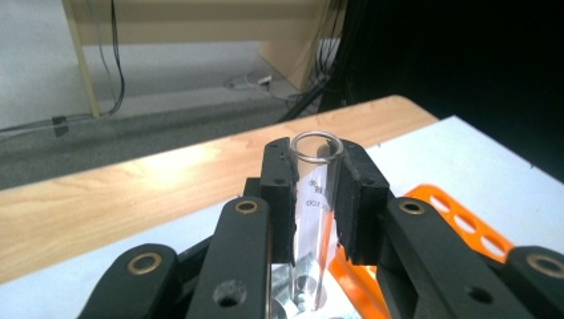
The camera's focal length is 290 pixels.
In terms of depth, which comes first from the camera: the spot at pixel (x=121, y=25) or the spot at pixel (x=17, y=241)? Answer in a sentence. -> Comparing the spot at pixel (x=121, y=25) and the spot at pixel (x=17, y=241), the smaller distance from the camera belongs to the spot at pixel (x=17, y=241).
In terms of depth, which comes first from the camera: the spot at pixel (x=197, y=103) or the spot at pixel (x=307, y=181)? Answer in a sentence. -> Comparing the spot at pixel (x=197, y=103) and the spot at pixel (x=307, y=181), the smaller distance from the camera belongs to the spot at pixel (x=307, y=181).
In terms of depth, which comes first from the camera: the spot at pixel (x=277, y=229) or the spot at pixel (x=128, y=157)? Answer in a sentence. -> Comparing the spot at pixel (x=277, y=229) and the spot at pixel (x=128, y=157), the smaller distance from the camera belongs to the spot at pixel (x=277, y=229).
Along the viewing direction, how far away is the spot at pixel (x=256, y=61) in centimeters? A rough figure will do. Answer in a sentence. -> In camera coordinates, the spot at pixel (x=256, y=61) has a depth of 204 centimetres.
Give an estimate of the distance between the spot at pixel (x=197, y=103) and the spot at pixel (x=17, y=241). Give it in centimeters. A rough figure will do. Answer in a sentence. -> distance from the spot at pixel (x=197, y=103) to the spot at pixel (x=17, y=241) is roughly 145 centimetres
distance from the spot at pixel (x=128, y=157) to the spot at pixel (x=256, y=61) in centimeters? A rough figure will do. Answer in a sentence. -> The Euclidean distance from the spot at pixel (x=128, y=157) to the spot at pixel (x=256, y=61) measures 116 centimetres.
If you stretched a string from the spot at pixel (x=307, y=181) straight to the spot at pixel (x=277, y=229), how long would it be in centimeters? A rough figure will do. Answer in a sentence. -> The vector from the spot at pixel (x=307, y=181) to the spot at pixel (x=277, y=229) has a length of 2 centimetres.
